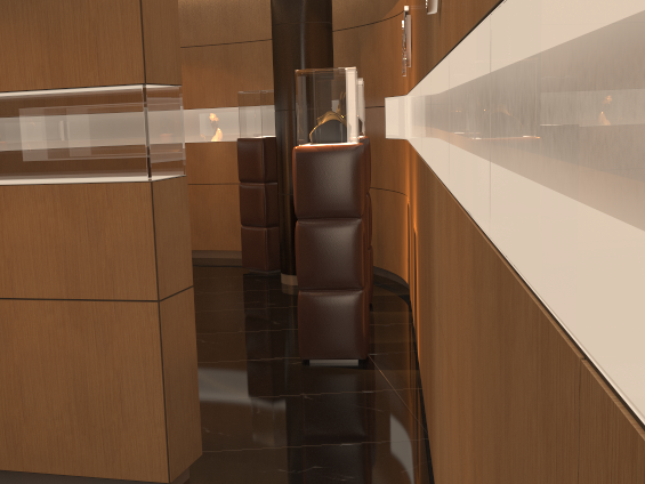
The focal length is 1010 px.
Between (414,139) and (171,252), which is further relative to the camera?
(414,139)

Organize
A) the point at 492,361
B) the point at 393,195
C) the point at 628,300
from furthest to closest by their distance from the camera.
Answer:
the point at 393,195 → the point at 492,361 → the point at 628,300

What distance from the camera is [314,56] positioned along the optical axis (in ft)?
33.2

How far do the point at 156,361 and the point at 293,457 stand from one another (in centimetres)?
107

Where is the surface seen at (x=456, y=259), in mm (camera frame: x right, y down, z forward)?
(360, 50, 2783)

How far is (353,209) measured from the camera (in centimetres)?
685

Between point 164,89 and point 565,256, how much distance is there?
3525 mm

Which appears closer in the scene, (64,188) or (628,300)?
(628,300)

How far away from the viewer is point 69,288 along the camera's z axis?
4.43 metres

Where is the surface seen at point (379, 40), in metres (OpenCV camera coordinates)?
(0.56, -2.01, 10.37)

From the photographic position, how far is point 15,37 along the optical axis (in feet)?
14.2

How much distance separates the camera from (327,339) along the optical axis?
6.96m

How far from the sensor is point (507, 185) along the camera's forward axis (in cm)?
162

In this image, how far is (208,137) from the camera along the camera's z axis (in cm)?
1251

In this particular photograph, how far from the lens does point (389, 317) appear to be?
28.2ft

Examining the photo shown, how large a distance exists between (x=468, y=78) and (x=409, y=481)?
9.13 ft

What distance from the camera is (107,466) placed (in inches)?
177

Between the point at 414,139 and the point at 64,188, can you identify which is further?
the point at 414,139

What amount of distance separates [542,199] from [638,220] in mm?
475

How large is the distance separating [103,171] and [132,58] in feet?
1.62

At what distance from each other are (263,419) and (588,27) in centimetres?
495

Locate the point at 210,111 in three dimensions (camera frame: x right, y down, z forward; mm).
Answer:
(-1373, -1595, 12457)

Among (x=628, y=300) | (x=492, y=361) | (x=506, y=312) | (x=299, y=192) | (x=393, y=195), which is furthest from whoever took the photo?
(x=393, y=195)
